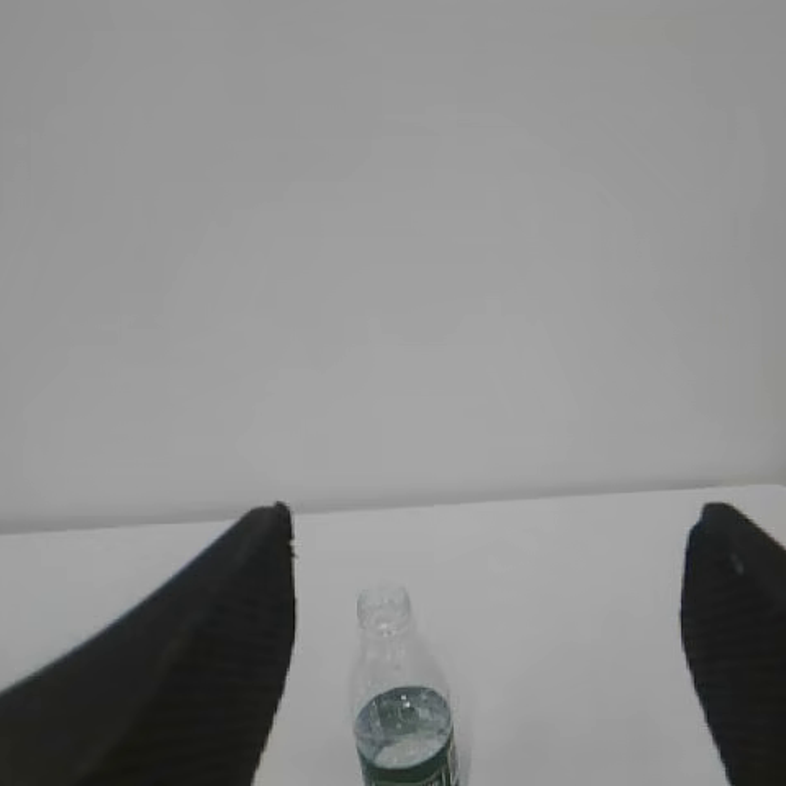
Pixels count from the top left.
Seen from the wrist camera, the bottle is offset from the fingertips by four centimetres left.
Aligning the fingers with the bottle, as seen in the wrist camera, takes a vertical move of twenty-nine centimetres down.
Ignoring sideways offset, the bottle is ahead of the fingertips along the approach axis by twenty-four centimetres.
